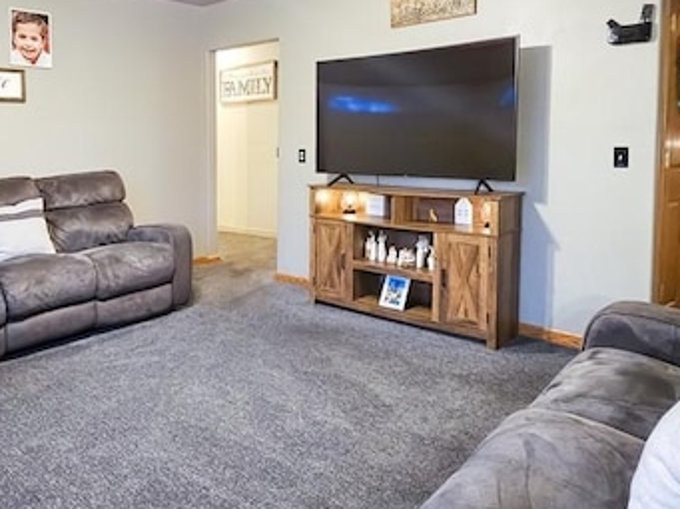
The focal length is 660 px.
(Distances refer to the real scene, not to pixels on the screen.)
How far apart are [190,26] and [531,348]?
418 centimetres

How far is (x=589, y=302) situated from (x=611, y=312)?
5.95 feet

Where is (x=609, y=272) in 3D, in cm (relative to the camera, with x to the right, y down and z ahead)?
(153, 11, 410)

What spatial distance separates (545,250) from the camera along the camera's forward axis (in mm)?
4325

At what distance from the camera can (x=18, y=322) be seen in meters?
3.60

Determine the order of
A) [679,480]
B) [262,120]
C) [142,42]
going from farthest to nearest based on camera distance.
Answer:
1. [262,120]
2. [142,42]
3. [679,480]

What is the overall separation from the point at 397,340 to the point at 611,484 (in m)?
2.81

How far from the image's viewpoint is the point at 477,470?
60.1 inches

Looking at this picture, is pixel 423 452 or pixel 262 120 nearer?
pixel 423 452

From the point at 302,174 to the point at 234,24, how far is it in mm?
1571

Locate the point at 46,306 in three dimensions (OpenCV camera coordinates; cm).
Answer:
(-173, 31, 371)

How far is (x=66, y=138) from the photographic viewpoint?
17.0 feet

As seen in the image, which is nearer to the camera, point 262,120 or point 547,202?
point 547,202

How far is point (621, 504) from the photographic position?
1.39 metres

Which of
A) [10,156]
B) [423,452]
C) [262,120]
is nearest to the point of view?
[423,452]

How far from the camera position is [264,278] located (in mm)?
5941

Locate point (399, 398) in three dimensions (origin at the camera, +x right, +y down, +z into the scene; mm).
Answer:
(277, 703, 3287)

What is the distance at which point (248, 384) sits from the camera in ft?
11.2

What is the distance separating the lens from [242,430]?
284 cm

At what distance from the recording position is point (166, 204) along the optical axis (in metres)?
6.04

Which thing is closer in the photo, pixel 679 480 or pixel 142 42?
pixel 679 480

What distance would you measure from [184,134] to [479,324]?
11.2ft

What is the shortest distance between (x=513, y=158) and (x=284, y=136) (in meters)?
2.18
